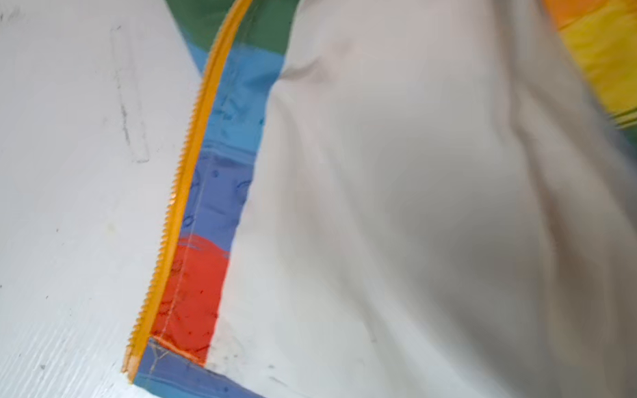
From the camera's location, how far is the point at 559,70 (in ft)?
0.737

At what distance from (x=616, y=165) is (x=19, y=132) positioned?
325mm

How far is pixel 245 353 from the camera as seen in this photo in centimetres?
23.5

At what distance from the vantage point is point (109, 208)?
10.15 inches

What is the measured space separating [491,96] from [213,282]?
0.158 m

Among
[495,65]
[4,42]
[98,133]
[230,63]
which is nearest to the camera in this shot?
[495,65]

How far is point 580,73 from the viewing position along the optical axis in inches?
8.83

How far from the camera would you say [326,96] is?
21.4 centimetres

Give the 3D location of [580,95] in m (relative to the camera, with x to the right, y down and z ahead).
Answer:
(0.118, -0.045, 0.224)

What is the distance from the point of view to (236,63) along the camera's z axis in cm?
23.5

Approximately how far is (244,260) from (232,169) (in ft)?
0.150

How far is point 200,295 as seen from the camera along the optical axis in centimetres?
24.3

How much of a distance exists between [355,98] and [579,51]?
0.104m

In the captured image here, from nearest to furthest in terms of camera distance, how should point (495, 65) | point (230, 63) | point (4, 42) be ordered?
point (495, 65) < point (230, 63) < point (4, 42)

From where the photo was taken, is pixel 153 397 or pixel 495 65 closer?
pixel 495 65

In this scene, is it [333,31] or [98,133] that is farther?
[98,133]

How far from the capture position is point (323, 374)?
8.92 inches

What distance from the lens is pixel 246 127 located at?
0.780 feet

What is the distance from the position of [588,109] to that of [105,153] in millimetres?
254

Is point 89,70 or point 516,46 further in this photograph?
point 89,70

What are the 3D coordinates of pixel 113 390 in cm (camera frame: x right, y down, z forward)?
(-11.0, 9.5, 24.0)

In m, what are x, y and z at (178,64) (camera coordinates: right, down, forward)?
(-0.086, -0.077, 0.269)

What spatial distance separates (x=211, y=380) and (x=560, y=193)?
181 mm
